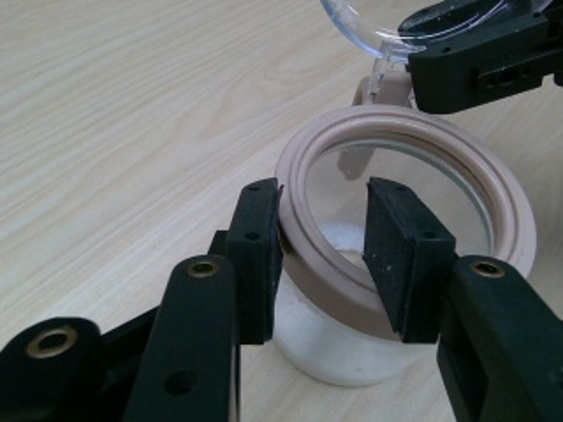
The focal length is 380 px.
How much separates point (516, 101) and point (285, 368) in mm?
271

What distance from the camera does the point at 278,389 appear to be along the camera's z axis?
16.6cm

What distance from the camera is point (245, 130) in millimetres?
253

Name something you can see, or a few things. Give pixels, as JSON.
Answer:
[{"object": "beige seal ring", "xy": [472, 167]}]

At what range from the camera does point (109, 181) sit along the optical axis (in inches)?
8.76

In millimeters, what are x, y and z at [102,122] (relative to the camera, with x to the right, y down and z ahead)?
(-114, -57, 248)

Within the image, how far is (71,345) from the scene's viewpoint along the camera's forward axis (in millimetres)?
59

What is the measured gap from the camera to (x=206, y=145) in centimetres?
24.3

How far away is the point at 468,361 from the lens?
2.69 inches

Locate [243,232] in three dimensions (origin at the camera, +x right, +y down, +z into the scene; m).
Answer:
(-0.008, 0.005, 0.081)

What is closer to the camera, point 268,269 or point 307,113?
point 268,269

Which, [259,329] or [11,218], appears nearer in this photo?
[259,329]

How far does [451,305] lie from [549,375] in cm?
2.5

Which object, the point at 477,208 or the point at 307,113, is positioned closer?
the point at 477,208

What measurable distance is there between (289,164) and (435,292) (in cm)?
5.5

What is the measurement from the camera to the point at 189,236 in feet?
0.675

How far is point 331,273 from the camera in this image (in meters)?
0.096

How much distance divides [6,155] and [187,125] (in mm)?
105
